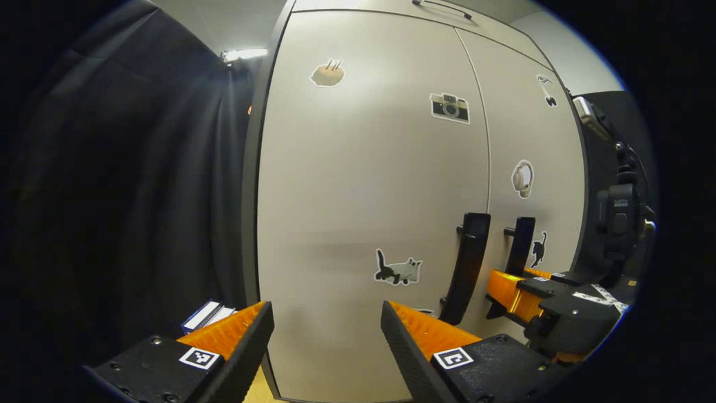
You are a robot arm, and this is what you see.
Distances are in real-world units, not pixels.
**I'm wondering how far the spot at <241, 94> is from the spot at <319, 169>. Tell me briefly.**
It comes to 90.0 cm.

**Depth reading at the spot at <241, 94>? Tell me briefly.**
Looks like 77.9 cm.

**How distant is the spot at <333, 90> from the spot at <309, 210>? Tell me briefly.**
About 15.1 cm apart.

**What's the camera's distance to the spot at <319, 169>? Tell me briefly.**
Around 21.3 cm.

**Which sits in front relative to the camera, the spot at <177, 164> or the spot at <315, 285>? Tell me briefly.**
That's the spot at <315, 285>.

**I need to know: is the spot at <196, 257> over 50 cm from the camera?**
yes

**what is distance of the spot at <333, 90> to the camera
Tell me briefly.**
The camera is 21.1 cm from the spot at <333, 90>.

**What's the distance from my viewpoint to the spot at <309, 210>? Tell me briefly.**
Approximately 21.4 cm.

